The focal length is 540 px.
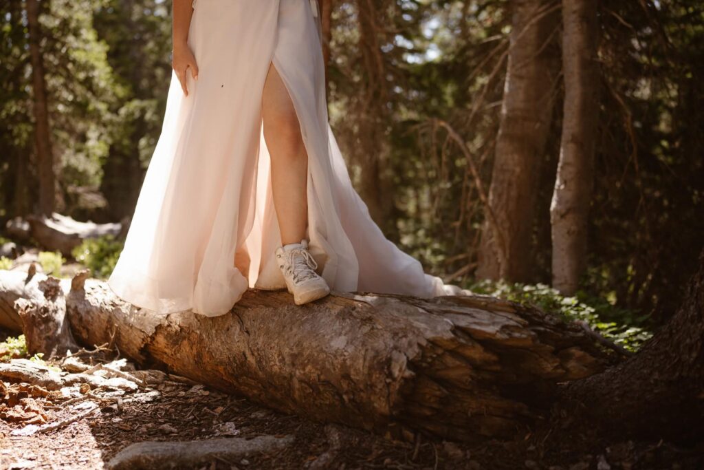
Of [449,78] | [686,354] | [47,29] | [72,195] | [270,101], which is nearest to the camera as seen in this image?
[686,354]

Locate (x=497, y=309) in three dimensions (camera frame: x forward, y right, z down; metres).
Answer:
(2.47, 0.66, 0.34)

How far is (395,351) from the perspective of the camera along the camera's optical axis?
2.30m

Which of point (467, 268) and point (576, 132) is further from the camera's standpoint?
point (467, 268)

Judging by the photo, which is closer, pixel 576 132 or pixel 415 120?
pixel 576 132

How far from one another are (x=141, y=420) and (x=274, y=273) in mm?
994

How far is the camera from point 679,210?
7.51m

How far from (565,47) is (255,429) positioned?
495 centimetres

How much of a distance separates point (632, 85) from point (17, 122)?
13536 mm

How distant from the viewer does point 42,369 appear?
307cm

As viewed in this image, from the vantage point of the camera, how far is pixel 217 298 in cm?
288

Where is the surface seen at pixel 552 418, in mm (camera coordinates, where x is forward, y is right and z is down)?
(2254, 830, 760)

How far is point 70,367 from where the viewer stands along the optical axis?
128 inches

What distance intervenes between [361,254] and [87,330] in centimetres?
194

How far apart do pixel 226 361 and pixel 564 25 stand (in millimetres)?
4889

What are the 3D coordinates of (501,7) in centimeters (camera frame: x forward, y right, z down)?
(782, 215, -326)

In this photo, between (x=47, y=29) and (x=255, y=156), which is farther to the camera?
(x=47, y=29)

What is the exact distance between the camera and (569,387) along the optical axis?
7.64ft

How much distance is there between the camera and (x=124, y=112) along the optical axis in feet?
54.1

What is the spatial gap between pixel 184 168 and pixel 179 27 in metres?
0.85

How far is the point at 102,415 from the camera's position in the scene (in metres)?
2.79

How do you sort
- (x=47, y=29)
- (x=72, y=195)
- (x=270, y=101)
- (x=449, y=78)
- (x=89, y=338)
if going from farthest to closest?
(x=72, y=195) > (x=47, y=29) > (x=449, y=78) > (x=89, y=338) > (x=270, y=101)

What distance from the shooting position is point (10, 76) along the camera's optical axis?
12742mm
